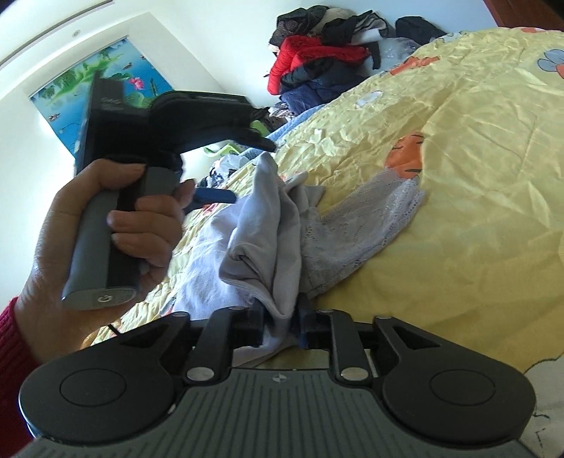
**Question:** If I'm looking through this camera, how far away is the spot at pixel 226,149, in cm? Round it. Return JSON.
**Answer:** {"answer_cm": 210}

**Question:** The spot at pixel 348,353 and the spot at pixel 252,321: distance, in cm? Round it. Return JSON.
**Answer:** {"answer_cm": 4}

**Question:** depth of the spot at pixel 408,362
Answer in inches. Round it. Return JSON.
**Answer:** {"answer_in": 2}

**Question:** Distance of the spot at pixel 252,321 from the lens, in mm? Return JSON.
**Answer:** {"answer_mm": 97}

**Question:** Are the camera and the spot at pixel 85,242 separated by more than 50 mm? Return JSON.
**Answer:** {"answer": true}

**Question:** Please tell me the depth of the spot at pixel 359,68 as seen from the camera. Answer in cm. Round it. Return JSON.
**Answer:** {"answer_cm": 130}

